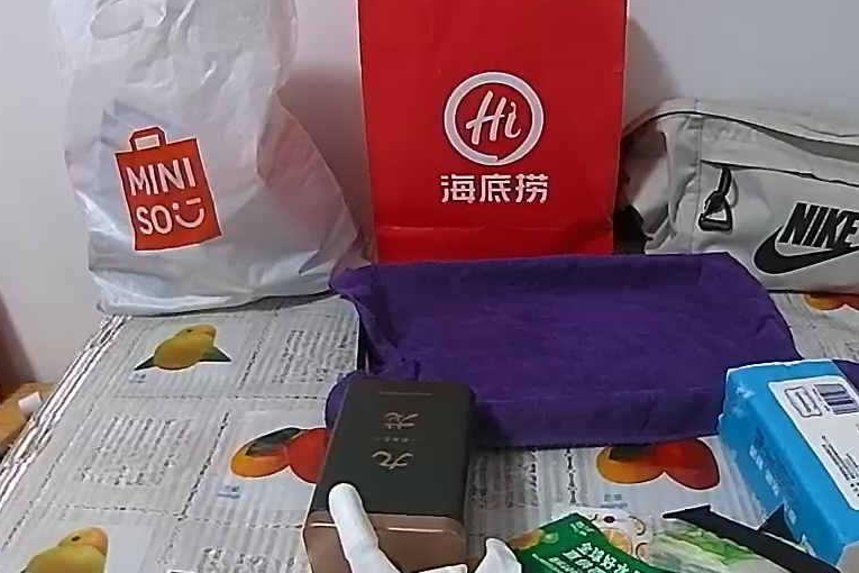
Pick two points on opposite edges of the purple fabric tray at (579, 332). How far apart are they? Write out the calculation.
Real span ≈ 34.4 cm
Edge pixels: (357, 361), (794, 342)
Span in pixels = √((794 - 357)² + (361 - 342)²) = 437 px
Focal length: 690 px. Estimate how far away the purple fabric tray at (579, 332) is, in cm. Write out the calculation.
Depth = focal length × real span / span in pixels = 690 × 34.4 / 437 = 54.3 cm
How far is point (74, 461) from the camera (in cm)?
42.7
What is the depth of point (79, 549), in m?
0.365
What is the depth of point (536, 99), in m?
0.559
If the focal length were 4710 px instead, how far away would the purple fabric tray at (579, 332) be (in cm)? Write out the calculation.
Depth = focal length × real span / span in pixels = 4710 × 34.4 / 437 = 370.8 cm
